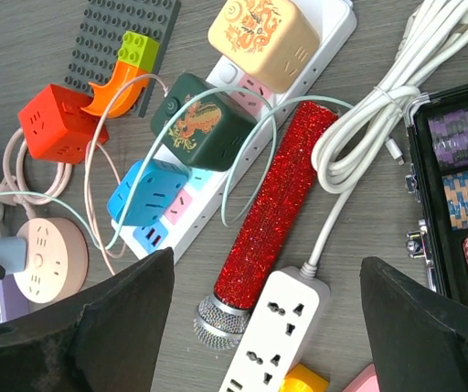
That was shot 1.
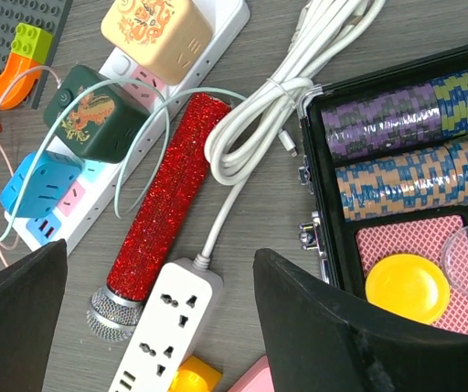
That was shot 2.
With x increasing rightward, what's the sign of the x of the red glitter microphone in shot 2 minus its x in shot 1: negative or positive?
negative
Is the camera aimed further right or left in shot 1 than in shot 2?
left
